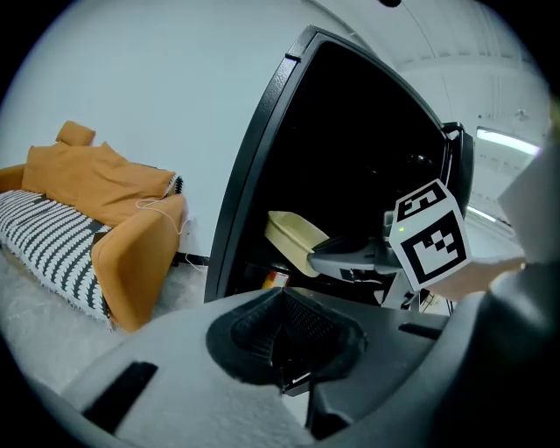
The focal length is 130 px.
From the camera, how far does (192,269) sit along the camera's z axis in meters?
0.852

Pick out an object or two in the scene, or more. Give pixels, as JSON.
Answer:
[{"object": "container", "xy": [293, 237]}]

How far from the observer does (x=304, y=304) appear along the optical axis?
0.244 ft

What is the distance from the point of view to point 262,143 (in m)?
0.135

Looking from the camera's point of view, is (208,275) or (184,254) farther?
(184,254)

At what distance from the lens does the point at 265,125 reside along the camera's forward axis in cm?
12.9

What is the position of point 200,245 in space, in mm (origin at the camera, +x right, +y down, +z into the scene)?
(-567, 161, 860)

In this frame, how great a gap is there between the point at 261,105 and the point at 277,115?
0.024m

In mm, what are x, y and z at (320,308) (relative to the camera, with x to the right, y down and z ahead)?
(23, 48, 66)

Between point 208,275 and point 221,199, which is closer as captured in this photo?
point 208,275

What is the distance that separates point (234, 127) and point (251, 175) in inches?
28.73

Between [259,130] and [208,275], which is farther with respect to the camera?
[208,275]

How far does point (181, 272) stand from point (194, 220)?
38.8 cm

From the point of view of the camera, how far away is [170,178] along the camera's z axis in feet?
1.825

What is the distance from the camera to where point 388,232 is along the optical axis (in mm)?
124

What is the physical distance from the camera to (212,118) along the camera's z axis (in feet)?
1.885

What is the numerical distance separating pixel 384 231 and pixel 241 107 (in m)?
0.882

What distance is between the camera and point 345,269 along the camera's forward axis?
143 mm
